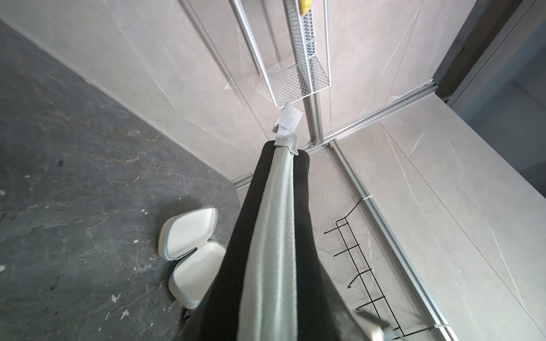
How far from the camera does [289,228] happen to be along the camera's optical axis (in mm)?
69

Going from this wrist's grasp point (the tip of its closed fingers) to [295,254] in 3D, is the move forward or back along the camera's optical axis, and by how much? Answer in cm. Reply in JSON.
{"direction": "back", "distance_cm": 3.3}

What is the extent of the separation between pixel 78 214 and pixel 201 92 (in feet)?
1.073

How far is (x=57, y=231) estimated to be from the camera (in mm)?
219

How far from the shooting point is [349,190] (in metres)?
0.761

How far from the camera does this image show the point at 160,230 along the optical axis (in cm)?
36.0

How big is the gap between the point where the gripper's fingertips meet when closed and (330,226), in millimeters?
699

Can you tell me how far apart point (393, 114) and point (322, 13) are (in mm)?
590

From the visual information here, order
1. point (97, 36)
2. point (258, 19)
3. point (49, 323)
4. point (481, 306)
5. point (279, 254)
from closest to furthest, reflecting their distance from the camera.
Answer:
1. point (279, 254)
2. point (49, 323)
3. point (97, 36)
4. point (258, 19)
5. point (481, 306)

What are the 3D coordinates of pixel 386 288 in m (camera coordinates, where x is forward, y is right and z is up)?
(0.615, 0.369, -0.380)

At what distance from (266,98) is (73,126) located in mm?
414

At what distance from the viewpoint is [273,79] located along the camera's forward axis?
0.472 meters

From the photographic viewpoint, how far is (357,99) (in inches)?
28.62

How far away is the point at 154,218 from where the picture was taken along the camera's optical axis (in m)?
0.359

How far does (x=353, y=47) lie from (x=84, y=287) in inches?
27.23

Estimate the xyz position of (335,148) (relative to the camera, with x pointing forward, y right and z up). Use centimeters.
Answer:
(81.8, 26.9, 5.8)

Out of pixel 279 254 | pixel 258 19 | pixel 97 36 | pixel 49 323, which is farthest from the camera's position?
pixel 258 19

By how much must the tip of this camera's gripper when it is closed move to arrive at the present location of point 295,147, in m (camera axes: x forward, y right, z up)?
(0.015, 0.013, 0.059)

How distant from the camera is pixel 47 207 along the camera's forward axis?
0.721 feet

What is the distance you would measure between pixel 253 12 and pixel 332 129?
21.99 inches

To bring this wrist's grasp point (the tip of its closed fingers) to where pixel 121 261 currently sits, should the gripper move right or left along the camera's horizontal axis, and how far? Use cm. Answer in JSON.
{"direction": "left", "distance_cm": 21.5}

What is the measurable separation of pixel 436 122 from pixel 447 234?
0.404 meters

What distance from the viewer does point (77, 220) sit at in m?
0.241

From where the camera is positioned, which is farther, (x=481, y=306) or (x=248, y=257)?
(x=481, y=306)

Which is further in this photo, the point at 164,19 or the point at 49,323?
the point at 164,19

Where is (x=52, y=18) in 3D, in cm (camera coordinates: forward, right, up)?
(27.9, -32.2, 19.8)
